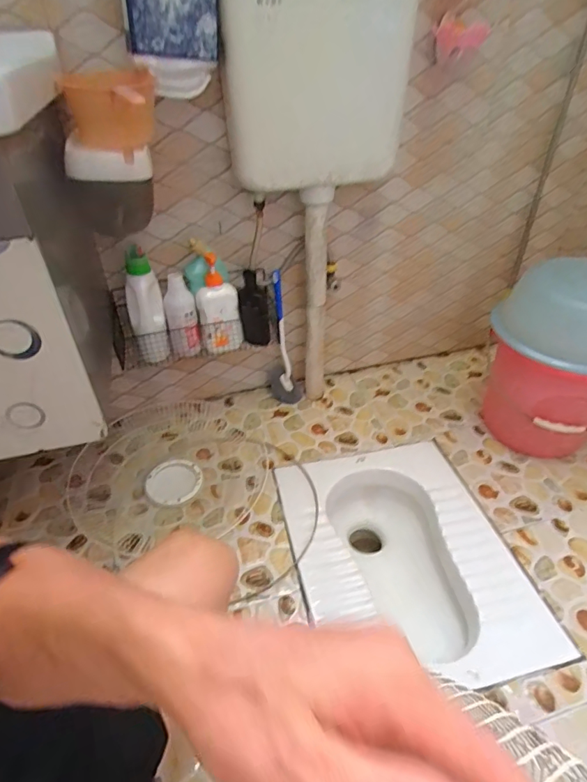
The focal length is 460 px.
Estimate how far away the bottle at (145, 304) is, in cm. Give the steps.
Edge pixels: (135, 244), (154, 363)
Physical span across the view: about 25.4 cm
Apparent span = sqrt((154 - 135)^2 + (363 - 244)^2) = 121 px
Depth = focal length * physical span / apparent span = 460 * 25.4 / 121 = 96.6 cm
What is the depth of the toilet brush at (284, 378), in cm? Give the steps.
Edge pixels: (272, 272), (295, 402)
Physical span across the view: about 33.9 cm
Apparent span = sqrt((295 - 272)^2 + (402 - 272)^2) = 132 px
Depth = focal length * physical span / apparent span = 460 * 33.9 / 132 = 118.1 cm
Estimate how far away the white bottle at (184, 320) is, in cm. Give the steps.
Edge pixels: (173, 272), (188, 357)
Physical span across the view: about 18.5 cm
Apparent span = sqrt((188 - 173)^2 + (357 - 272)^2) = 86 px
Depth = focal length * physical span / apparent span = 460 * 18.5 / 86 = 99.0 cm
